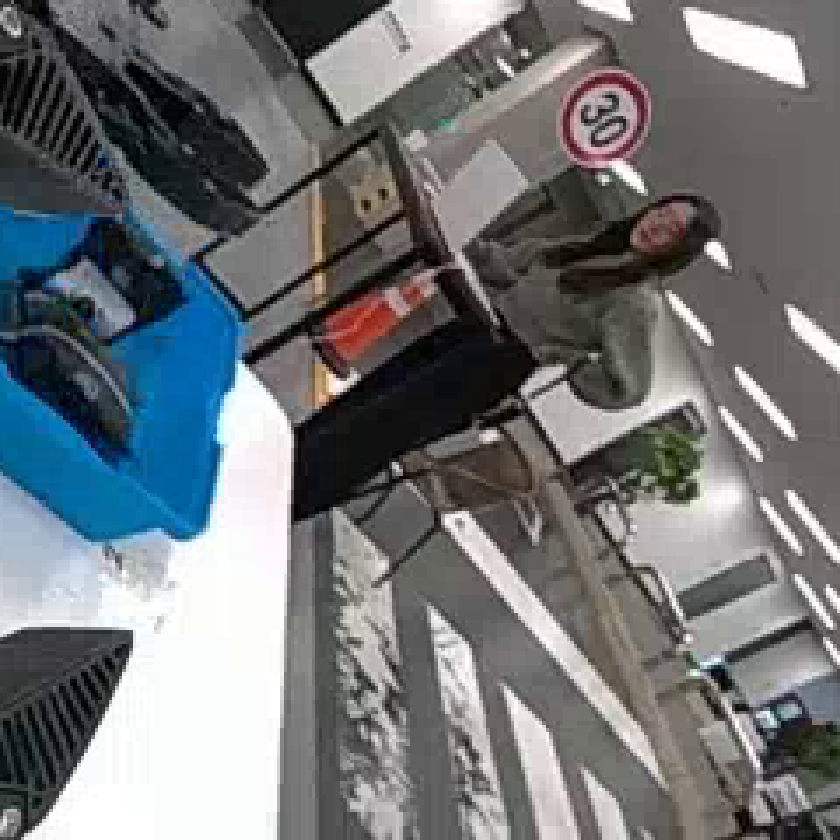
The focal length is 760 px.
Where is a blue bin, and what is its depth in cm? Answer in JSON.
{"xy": [127, 498], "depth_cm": 47.0}
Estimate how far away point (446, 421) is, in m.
2.118
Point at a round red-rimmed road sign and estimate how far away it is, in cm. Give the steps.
Position in the image: (607, 103)
Edge pixels: (605, 71), (605, 166)
Span in the image = 166 - 71 = 95 px
Actual span ≈ 41.9 cm
Depth = focal length * actual span / span in the image = 760 * 41.9 / 95 = 335.2 cm
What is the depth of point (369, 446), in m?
2.126
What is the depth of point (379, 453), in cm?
214.0
